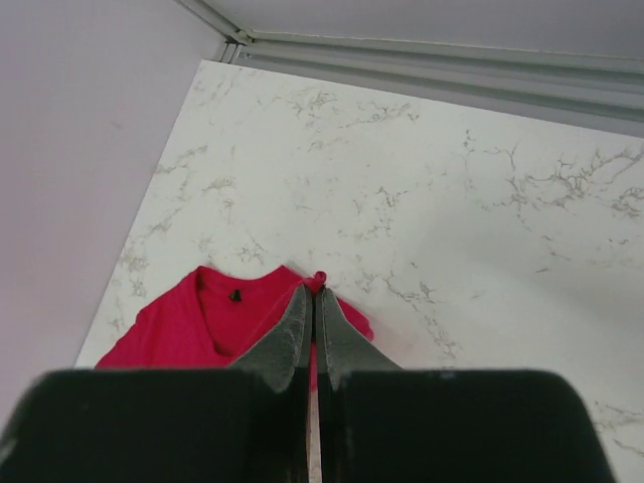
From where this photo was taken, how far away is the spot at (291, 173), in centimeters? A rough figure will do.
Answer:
In this image, the depth of the spot at (291, 173) is roughly 43 centimeters.
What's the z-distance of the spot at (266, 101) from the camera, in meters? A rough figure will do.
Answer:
The estimated depth of the spot at (266, 101) from the camera is 0.49 meters.
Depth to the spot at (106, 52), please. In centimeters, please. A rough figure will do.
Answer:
The spot at (106, 52) appears at a camera distance of 55 centimeters.
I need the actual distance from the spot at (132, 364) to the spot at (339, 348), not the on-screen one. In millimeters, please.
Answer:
Taking depth into account, the spot at (132, 364) and the spot at (339, 348) are 571 millimeters apart.
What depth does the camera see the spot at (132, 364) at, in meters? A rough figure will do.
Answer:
Along the camera's viewing axis, the spot at (132, 364) is 0.56 meters out.
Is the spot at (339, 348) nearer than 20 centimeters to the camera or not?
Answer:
yes
